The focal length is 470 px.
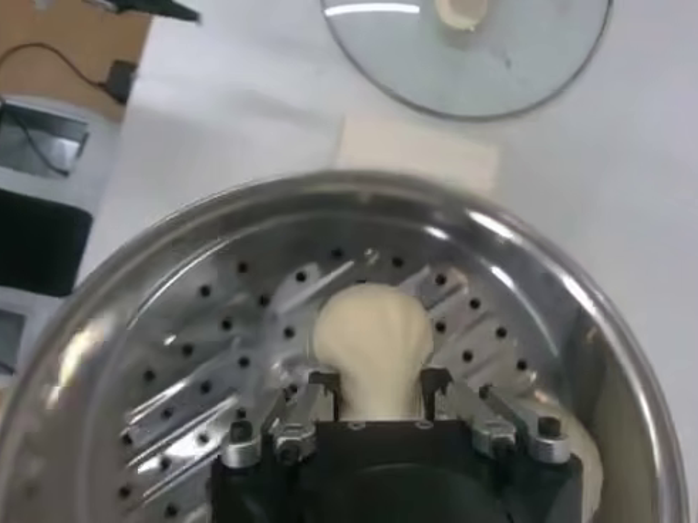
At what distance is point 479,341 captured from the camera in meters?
0.27

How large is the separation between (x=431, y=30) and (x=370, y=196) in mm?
274

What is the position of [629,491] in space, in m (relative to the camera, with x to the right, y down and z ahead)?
(0.132, 0.108, 0.214)

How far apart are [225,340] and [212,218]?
69 mm

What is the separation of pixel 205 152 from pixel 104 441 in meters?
0.27

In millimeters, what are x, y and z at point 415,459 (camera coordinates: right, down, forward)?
(21, 62, 144)

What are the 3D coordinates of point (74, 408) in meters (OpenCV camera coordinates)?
(-0.135, 0.073, 0.230)

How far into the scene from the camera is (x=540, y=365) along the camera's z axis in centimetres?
26.1

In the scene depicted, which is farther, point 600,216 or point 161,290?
point 600,216

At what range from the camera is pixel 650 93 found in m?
0.45

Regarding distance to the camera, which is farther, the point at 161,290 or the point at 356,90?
the point at 356,90

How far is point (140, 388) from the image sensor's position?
254 millimetres

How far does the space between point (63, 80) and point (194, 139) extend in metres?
0.95

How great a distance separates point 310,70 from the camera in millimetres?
438

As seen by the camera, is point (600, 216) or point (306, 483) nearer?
point (306, 483)

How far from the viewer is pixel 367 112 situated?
0.44 meters

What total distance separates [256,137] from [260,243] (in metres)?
0.20

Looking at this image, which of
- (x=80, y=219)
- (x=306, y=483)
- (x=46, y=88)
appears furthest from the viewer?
(x=46, y=88)

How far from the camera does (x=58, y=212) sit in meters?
0.85

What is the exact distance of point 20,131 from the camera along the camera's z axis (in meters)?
0.94

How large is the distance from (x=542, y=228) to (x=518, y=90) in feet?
0.43

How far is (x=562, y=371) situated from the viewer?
0.828 feet

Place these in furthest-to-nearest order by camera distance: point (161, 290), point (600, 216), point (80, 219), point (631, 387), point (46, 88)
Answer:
point (46, 88) → point (80, 219) → point (600, 216) → point (161, 290) → point (631, 387)
